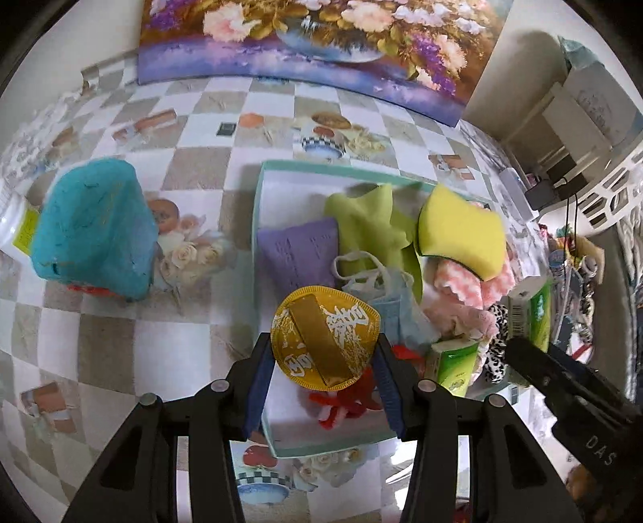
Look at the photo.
* **measured depth of the point at column 474, row 220:** 0.207 m
* **the point at column 239, row 171 range from camera:** 0.221 m
* **the point at column 232, row 399 distance from lens:** 0.073 m
* **the point at column 220, row 311 distance from lens:** 0.179 m
* **farther item, the point at column 293, row 304 vs the point at column 233, row 81:** the point at column 233, row 81
* **distance between the point at column 293, row 304 and the point at column 239, row 171:** 0.176 m
* **measured depth of the point at column 357, row 306:** 0.110 m
